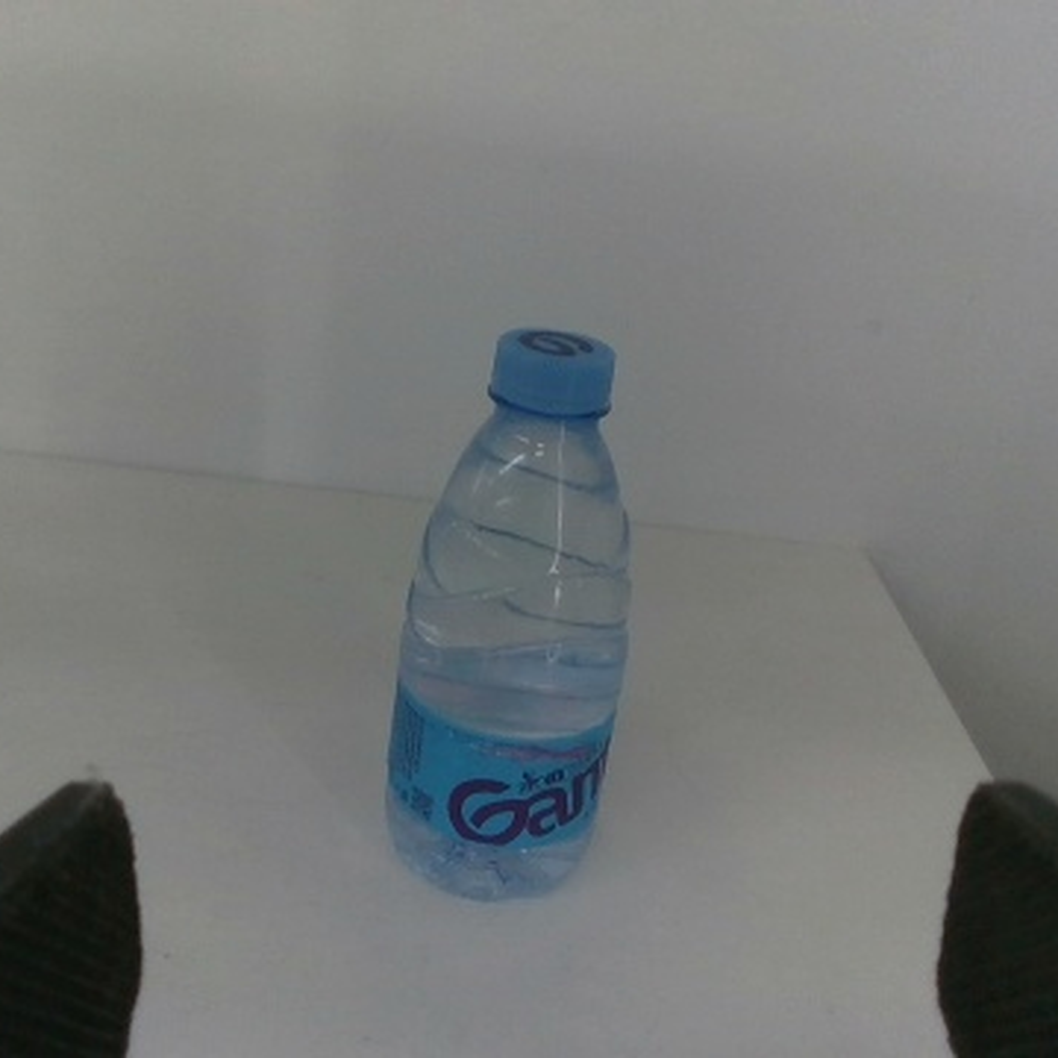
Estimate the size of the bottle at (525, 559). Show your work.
Actual size ≈ 16.4 cm
Opposite edges: (477, 898), (558, 333)
Size in pixels = sqrt((558 - 477)^2 + (898 - 333)^2) = 571 px
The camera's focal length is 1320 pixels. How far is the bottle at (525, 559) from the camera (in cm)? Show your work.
Distance = focal length * actual size / size in pixels = 1320 * 16.4 / 571 = 37.9 cm
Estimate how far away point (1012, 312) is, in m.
0.603
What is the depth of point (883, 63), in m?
0.558
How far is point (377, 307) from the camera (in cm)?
60.7
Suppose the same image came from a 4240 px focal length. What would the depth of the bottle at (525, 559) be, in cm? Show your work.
Distance = focal length * actual size / size in pixels = 4240 * 16.4 / 571 = 121.8 cm
